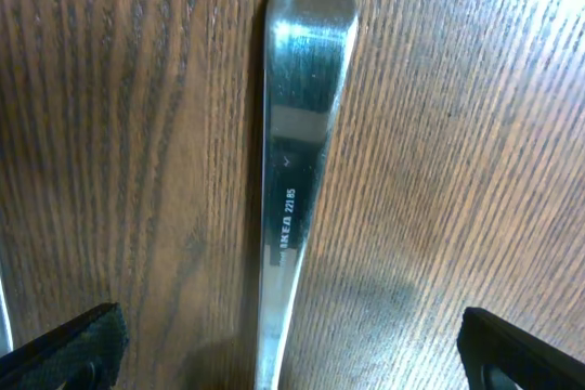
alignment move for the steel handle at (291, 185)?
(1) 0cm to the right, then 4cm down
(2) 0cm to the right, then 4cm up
(2)

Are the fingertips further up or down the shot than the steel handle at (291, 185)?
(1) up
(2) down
(2)

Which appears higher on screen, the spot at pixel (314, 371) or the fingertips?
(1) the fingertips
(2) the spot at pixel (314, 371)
(1)

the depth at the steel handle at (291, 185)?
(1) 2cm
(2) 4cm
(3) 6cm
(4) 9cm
(4)

